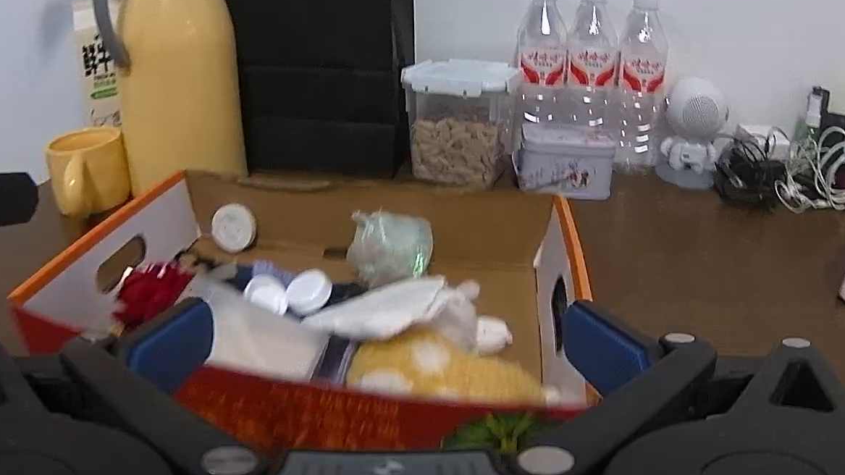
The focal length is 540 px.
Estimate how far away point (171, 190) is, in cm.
43.5
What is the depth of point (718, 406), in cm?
7.5
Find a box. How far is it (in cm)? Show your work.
Location: (459, 102)
Edges: (409, 116), (510, 127)
Span in pixels = sqrt((510 - 409)^2 + (127 - 116)^2) = 102 px
Physical span: about 11.2 cm
Depth = focal length * physical span / span in pixels = 540 * 11.2 / 102 = 59.3 cm
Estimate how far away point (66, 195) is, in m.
0.47
